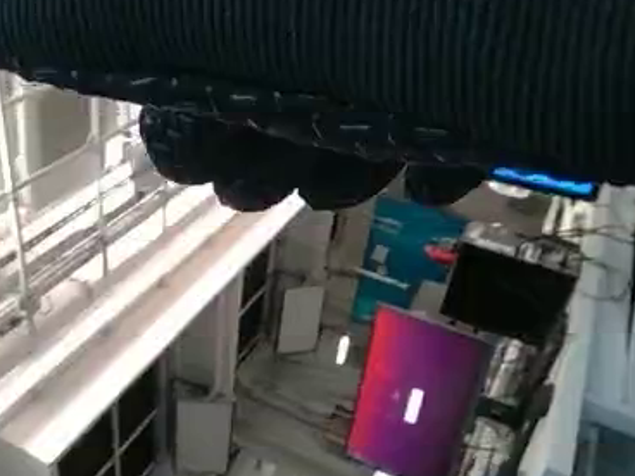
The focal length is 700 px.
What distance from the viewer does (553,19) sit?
0.200 ft

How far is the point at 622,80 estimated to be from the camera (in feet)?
0.199

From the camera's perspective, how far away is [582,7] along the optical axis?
0.198ft

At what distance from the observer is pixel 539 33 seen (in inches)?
2.43

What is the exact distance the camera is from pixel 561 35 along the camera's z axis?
0.061 m

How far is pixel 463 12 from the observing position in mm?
63

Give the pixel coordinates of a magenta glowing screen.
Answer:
(413, 404)

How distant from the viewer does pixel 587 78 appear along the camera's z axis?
0.202 ft
